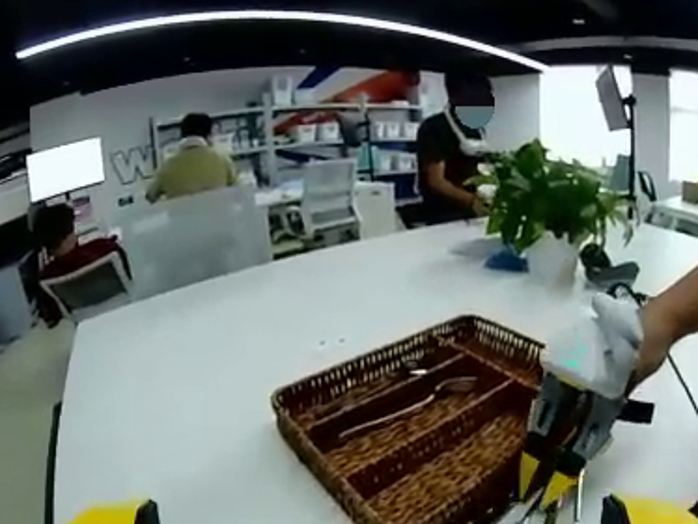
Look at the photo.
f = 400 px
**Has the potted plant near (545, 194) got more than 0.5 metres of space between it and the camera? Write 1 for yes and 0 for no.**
1

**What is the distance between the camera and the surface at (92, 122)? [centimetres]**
Around 461 centimetres.

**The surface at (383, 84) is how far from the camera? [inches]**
Around 238 inches.

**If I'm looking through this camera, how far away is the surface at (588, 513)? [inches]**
Around 10 inches.

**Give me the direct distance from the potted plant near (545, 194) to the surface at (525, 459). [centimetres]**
Around 64 centimetres.

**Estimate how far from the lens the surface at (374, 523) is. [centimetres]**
Around 26 centimetres.

